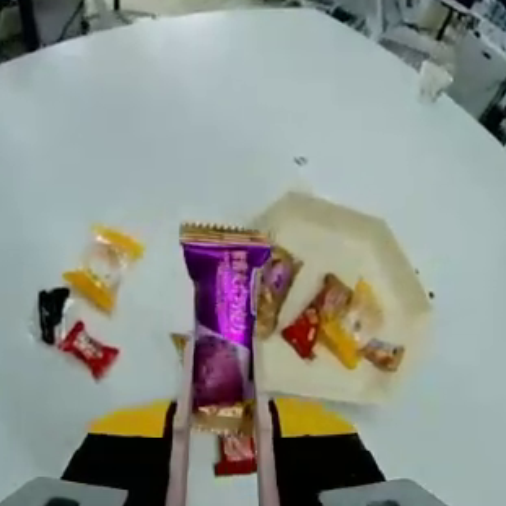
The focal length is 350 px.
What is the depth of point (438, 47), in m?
1.399
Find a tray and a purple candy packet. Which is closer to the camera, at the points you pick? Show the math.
Tray: at (335, 238), depth ≈ 35.4 cm
Purple candy packet: at (223, 257), depth ≈ 14.0 cm
Depths: 14.0 < 35.4
Closer to the camera: purple candy packet
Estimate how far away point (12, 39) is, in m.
2.001
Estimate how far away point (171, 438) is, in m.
0.078
